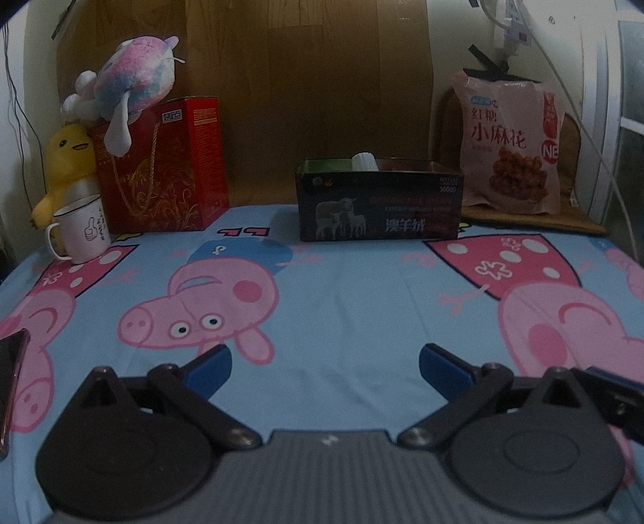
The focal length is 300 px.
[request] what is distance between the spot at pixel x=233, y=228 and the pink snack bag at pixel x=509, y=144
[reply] Around 45 cm.
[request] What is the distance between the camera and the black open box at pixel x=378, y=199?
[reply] Around 33 cm.
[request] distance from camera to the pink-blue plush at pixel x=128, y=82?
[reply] Around 28 cm.
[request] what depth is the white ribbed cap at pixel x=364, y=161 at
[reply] Around 36 cm.
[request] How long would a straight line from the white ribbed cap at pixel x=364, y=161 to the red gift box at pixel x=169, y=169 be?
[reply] Around 27 cm.
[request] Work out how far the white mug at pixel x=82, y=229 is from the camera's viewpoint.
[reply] Around 32 cm.
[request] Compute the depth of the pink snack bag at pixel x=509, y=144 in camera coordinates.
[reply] Around 39 cm.
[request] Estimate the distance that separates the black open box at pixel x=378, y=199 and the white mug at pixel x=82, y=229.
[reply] Around 42 cm.
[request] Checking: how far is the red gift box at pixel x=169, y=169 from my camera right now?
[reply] Around 37 cm.
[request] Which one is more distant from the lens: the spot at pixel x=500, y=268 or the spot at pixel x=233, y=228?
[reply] The spot at pixel x=233, y=228.
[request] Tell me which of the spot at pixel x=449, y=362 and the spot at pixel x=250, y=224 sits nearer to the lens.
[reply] The spot at pixel x=449, y=362.
